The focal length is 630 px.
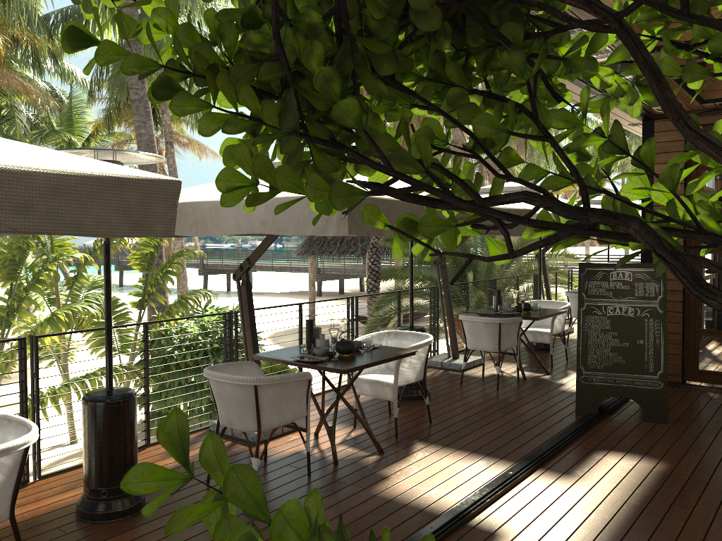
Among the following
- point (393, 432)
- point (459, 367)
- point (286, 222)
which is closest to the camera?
point (286, 222)

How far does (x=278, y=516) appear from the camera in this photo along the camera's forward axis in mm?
227

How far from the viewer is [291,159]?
0.42m

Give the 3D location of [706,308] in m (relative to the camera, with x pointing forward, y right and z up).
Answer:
(6.83, 3.78, -0.54)

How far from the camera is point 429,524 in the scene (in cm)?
351

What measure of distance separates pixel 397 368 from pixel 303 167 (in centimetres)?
478

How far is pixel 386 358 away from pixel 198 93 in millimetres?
4301

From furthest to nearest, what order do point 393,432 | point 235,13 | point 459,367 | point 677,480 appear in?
1. point 459,367
2. point 393,432
3. point 677,480
4. point 235,13

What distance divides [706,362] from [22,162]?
702cm

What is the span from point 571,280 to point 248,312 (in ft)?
28.9

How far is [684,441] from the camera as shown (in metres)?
5.01

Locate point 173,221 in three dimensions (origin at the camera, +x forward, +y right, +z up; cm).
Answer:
(237, -71, 14)

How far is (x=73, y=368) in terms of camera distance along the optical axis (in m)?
17.7

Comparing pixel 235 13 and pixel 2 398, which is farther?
pixel 2 398

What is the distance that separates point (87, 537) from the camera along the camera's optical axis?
3437 millimetres

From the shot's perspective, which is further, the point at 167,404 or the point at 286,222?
the point at 167,404

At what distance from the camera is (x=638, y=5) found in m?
0.35

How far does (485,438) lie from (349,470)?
129 centimetres

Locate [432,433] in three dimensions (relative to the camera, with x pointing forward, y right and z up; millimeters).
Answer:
(5234, 599, -1467)

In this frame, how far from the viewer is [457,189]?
436 mm

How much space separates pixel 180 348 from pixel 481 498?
26.4 feet

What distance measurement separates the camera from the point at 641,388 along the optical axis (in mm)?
5604

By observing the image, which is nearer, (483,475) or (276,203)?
(276,203)
